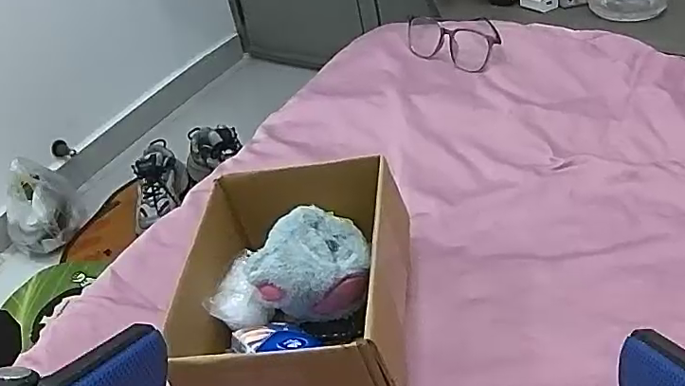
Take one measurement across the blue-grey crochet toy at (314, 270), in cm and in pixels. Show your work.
True size ≈ 8.9 cm
Endpoints: (283, 314), (350, 221)
Apparent size = √((350 − 283)² + (314 − 221)²) = 115 px
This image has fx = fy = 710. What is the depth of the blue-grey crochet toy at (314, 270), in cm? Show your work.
Distance = focal length × true size ÷ apparent size = 710 × 8.9 ÷ 115 = 54.9 cm
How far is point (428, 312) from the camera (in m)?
0.560
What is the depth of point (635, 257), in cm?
55.9
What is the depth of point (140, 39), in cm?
173.4
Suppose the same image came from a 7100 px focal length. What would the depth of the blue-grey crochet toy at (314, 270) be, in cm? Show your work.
Distance = focal length × true size ÷ apparent size = 7100 × 8.9 ÷ 115 = 549.5 cm
